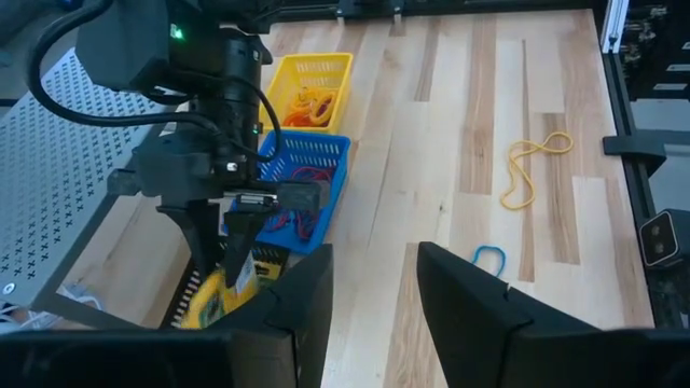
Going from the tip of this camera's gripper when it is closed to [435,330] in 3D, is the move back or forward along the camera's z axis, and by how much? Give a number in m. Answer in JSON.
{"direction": "back", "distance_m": 0.019}

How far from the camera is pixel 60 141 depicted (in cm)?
37.2

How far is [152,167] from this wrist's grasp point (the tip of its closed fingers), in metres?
0.194

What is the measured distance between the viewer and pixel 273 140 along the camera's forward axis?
1.499 ft

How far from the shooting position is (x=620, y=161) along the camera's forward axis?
404 mm

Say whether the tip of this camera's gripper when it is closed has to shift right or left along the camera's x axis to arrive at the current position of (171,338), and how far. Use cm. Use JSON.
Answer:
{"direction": "left", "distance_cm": 2.8}

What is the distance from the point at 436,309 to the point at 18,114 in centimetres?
54.2

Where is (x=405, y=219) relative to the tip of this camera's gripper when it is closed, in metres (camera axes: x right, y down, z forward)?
(0.060, 0.007, 0.307)

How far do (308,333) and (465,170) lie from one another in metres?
0.405

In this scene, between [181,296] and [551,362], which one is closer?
[551,362]

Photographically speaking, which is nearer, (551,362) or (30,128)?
(551,362)

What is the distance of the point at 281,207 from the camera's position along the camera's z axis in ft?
0.907

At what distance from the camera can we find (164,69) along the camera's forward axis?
0.691 ft

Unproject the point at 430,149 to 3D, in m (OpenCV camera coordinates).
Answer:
(0.111, -0.064, 0.465)

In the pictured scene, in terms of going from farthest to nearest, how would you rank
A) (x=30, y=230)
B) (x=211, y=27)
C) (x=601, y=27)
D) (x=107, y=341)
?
1. (x=601, y=27)
2. (x=30, y=230)
3. (x=211, y=27)
4. (x=107, y=341)

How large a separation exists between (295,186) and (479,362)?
21.8 centimetres

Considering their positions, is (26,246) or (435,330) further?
(26,246)

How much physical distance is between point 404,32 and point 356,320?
0.492 meters

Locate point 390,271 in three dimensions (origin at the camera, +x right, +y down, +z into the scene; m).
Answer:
(0.048, 0.082, 0.387)

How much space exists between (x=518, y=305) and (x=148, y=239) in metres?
0.508

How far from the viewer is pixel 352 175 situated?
466mm

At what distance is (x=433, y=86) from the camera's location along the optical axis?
526 millimetres

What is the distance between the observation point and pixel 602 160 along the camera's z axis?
41.0cm

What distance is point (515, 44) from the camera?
1.775 feet

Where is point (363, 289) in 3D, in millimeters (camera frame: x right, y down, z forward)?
(18, 100, 381)

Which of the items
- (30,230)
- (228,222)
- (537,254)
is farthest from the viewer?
(537,254)

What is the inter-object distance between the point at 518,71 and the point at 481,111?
9.7cm
